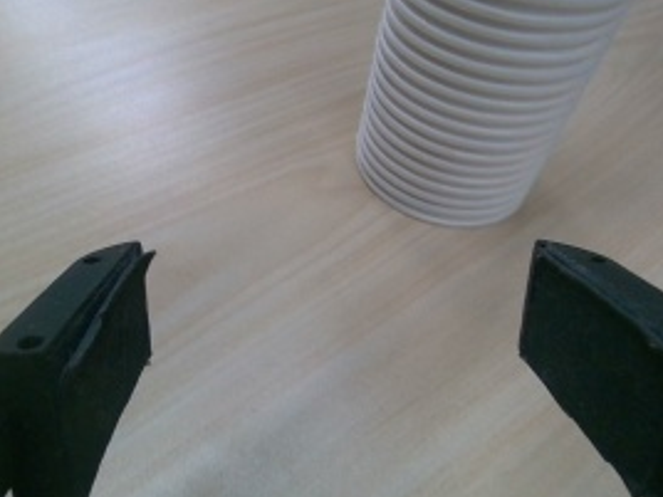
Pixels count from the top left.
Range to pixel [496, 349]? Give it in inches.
The depth is 7.0 in.
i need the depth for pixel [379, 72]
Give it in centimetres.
That's 18.8 cm.
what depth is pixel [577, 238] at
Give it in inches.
About 8.6 in from the camera.
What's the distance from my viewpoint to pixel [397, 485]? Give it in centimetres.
It's roughly 14.6 cm from the lens.
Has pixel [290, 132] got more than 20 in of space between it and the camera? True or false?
False
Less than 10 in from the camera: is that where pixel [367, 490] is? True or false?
True
